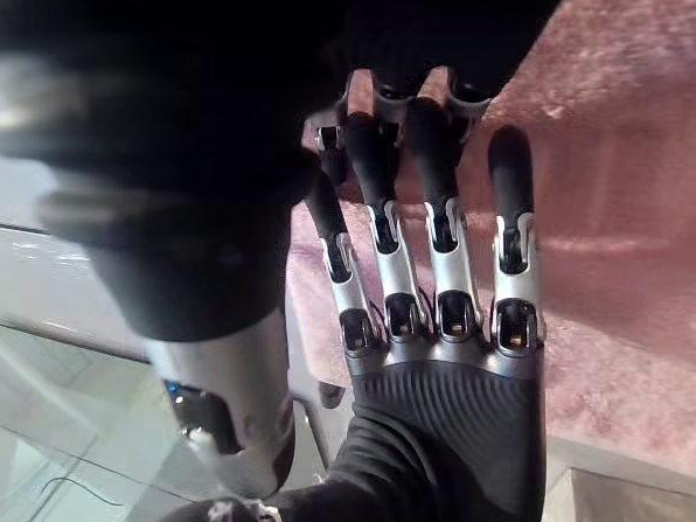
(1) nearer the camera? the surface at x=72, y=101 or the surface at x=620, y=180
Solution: The surface at x=72, y=101 is nearer.
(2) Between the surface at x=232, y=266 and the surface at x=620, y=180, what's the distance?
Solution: I'd say 0.177m.
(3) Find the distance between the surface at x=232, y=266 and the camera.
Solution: Maybe 0.058m.
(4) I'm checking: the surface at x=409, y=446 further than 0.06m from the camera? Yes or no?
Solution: yes
